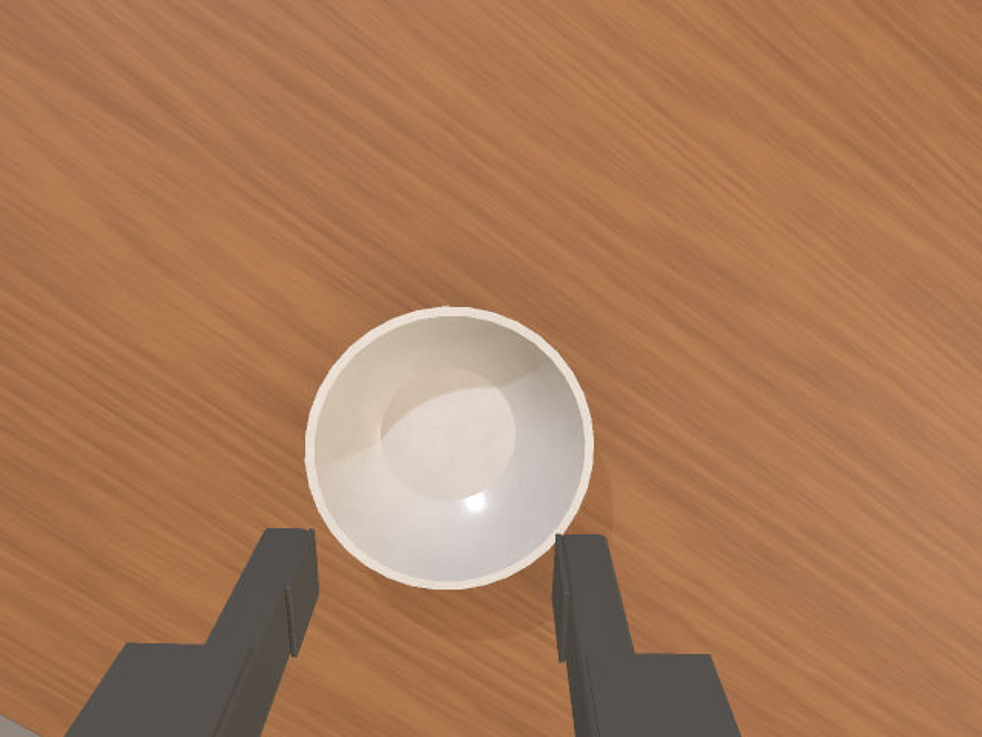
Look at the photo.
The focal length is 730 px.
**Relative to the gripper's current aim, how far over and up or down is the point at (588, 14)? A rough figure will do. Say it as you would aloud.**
four centimetres to the right, eleven centimetres up

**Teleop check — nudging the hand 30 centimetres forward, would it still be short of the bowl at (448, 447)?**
nope

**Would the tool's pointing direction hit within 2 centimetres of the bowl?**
nope

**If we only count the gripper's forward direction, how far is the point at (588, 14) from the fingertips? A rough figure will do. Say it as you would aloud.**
sixteen centimetres

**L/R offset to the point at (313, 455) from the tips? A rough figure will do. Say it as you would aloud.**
five centimetres to the left

